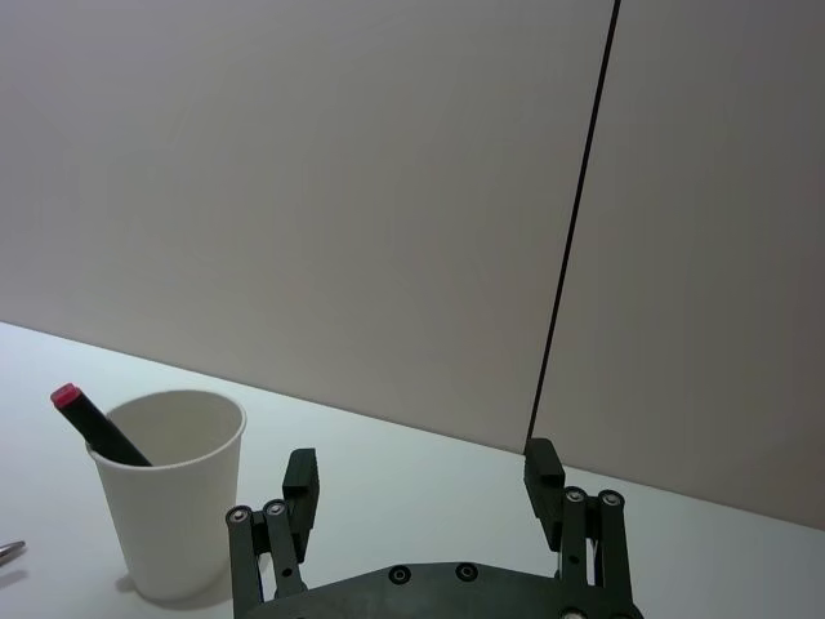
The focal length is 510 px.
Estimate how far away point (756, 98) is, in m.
0.350
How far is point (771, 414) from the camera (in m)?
0.411
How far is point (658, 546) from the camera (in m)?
0.407
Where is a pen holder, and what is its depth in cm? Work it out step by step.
Location: (170, 503)
Edges: (103, 486), (233, 503)
Apparent span = sqrt((233 - 103)^2 + (503 - 486)^2) = 131 px
True span: about 7.3 cm
Depth = focal length * true span / apparent span = 510 * 7.3 / 131 = 28.4 cm
